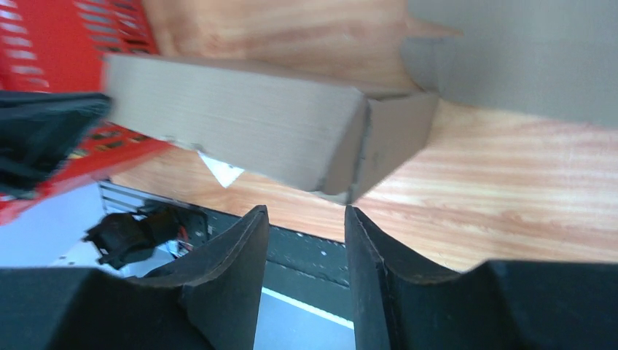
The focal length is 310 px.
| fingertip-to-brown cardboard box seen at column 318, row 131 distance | 4 cm |
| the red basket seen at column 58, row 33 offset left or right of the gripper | 31 cm left |
